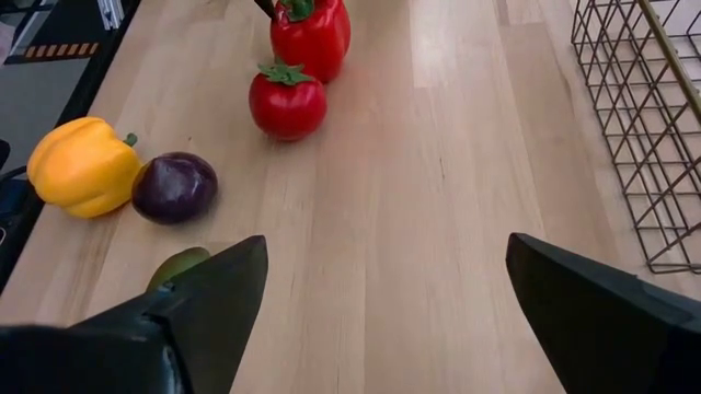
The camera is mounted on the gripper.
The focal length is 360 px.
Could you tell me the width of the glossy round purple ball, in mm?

Maybe 62 millimetres.

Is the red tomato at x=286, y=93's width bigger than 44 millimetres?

Yes

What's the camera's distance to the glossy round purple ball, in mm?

That's 291 millimetres.

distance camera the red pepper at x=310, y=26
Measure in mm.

Around 321 millimetres.

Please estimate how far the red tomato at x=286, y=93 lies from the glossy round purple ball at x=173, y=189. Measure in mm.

approx 124 millimetres

